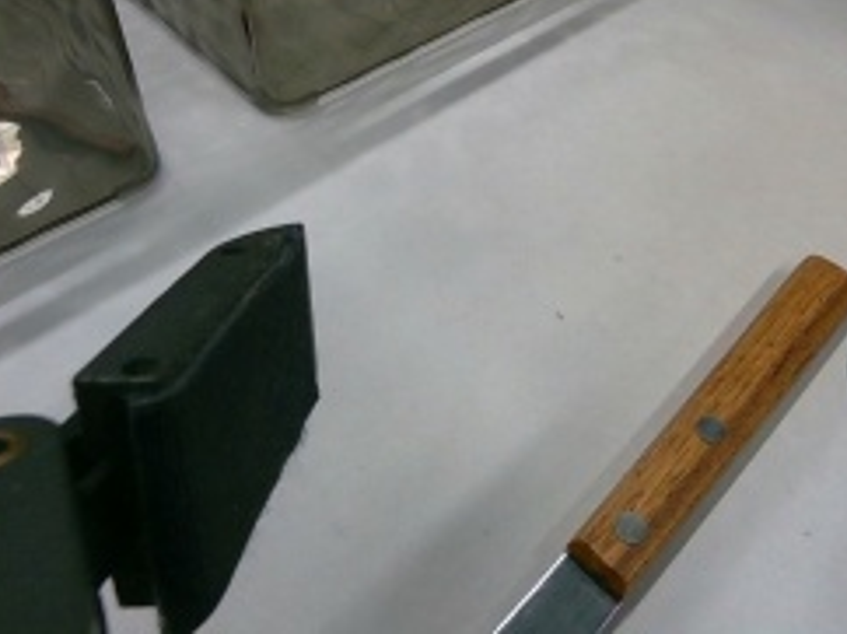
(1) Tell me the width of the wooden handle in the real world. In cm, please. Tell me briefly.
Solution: The estimated width of the wooden handle is 1.3 cm.
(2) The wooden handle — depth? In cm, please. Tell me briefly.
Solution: The wooden handle lies at roughly 13.6 cm from the camera.
